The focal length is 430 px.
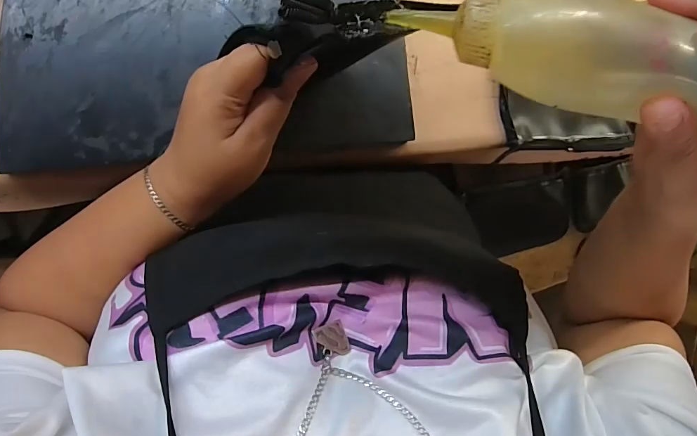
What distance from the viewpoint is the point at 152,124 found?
342mm

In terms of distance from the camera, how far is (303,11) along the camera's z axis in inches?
5.12

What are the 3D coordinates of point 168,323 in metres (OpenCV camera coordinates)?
(-0.095, 0.059, 0.213)

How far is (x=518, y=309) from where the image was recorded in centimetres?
25.8

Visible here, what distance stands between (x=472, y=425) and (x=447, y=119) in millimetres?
314

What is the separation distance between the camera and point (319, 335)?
230 millimetres

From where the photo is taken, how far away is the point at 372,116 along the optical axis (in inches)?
15.43

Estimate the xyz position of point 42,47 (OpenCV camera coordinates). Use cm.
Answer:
(-28.7, -14.3, 30.3)

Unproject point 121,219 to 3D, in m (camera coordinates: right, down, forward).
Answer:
(-0.151, 0.006, 0.262)

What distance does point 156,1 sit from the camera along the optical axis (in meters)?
0.325

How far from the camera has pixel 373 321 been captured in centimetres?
23.6

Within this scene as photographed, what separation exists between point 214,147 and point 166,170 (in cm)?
4.8

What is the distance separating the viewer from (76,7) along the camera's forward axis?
1.005 ft

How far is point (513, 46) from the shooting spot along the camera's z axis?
5.12 inches
